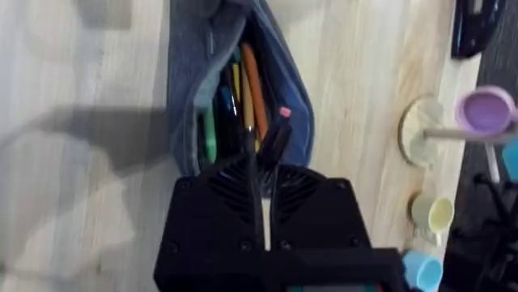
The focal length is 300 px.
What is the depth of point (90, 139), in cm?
27.2
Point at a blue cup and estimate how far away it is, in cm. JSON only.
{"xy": [421, 272], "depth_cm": 44.1}
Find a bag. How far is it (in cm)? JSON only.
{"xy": [295, 113], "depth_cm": 26.9}
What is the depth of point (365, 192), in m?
0.417
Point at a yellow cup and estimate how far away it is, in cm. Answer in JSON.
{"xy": [433, 215], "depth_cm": 43.6}
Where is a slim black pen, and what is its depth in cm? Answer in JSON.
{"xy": [275, 146], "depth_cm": 18.9}
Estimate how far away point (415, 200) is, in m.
0.447
